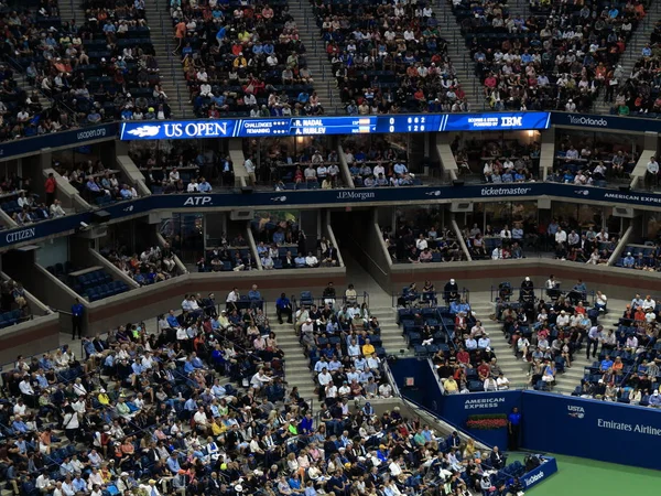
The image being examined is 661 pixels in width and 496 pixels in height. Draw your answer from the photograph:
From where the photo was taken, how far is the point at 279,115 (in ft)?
214

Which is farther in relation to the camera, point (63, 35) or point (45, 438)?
point (63, 35)

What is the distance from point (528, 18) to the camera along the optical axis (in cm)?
7156

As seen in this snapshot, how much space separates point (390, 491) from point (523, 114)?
22.5m

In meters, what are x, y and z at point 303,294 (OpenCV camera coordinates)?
(-0.99, 1.71, 60.94)

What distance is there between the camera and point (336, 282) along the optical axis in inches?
2491

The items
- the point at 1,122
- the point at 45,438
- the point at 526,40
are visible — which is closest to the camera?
the point at 45,438

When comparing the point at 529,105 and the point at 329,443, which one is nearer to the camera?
the point at 329,443

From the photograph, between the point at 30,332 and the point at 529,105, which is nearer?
the point at 30,332

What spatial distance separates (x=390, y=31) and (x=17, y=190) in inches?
718

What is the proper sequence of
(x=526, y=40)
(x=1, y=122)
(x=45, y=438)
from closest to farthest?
(x=45, y=438)
(x=1, y=122)
(x=526, y=40)

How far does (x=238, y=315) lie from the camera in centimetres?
5903

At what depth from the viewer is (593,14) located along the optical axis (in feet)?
234

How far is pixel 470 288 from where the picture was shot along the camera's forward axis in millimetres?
64625

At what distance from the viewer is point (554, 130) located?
68.4 meters

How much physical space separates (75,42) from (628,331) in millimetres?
23901

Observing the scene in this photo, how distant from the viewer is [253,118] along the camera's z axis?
64.7 metres

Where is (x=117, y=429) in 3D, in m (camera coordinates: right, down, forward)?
(-6.42, 5.45, 50.12)

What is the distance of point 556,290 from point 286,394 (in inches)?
490

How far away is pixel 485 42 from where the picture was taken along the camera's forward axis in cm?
7044

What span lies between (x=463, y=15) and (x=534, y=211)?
32.2ft

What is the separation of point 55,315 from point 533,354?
1669 centimetres

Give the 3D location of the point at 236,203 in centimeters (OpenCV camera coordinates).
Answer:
(-360, -171, 6366)
